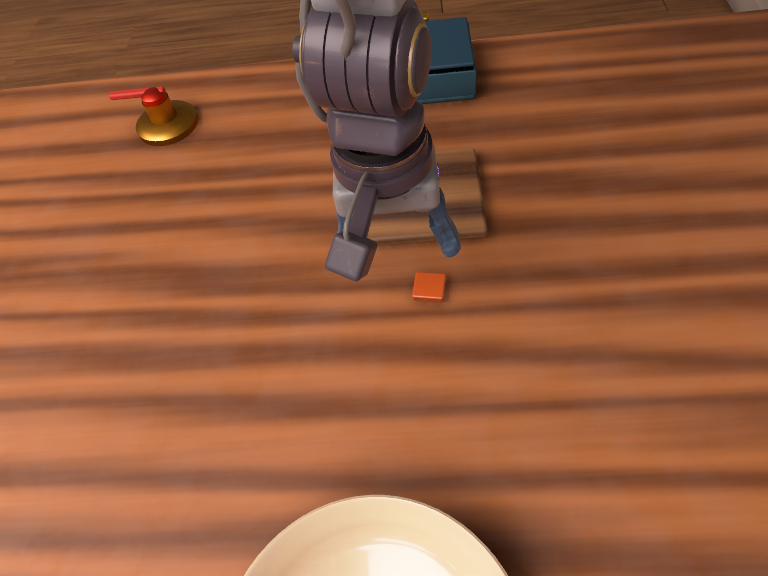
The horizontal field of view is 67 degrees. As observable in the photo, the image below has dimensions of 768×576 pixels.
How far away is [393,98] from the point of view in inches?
12.57

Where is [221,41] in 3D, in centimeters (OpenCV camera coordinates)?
(-60.5, -91.8, 217.7)

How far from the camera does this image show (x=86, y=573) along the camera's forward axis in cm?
43.8

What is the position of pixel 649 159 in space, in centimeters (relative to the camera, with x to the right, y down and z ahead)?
(27.8, -13.4, 61.1)

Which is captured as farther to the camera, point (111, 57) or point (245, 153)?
point (111, 57)

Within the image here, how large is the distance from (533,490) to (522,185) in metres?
0.312

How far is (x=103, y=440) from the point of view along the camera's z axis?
1.632 feet

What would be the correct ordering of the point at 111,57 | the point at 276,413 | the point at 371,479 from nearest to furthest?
the point at 371,479
the point at 276,413
the point at 111,57

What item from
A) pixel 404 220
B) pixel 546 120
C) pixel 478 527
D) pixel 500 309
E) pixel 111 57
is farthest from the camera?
pixel 111 57

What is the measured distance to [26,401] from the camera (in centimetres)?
52.7

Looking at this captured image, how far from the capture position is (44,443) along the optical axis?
0.502 m

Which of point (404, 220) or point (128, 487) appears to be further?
point (404, 220)

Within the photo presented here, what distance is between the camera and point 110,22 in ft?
7.677

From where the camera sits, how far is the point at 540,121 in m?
0.661

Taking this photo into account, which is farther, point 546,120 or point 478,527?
point 546,120

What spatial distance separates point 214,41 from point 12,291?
6.060 ft

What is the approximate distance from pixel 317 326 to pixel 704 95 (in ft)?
1.655

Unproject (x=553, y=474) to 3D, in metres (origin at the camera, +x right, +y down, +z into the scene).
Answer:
(0.128, 0.141, 0.442)

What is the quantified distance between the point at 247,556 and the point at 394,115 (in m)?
0.331

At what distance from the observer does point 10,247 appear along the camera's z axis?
639 millimetres

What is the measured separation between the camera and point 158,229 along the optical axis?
0.630 m

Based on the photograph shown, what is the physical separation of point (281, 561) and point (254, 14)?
2283 mm

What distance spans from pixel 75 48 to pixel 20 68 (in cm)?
21.3
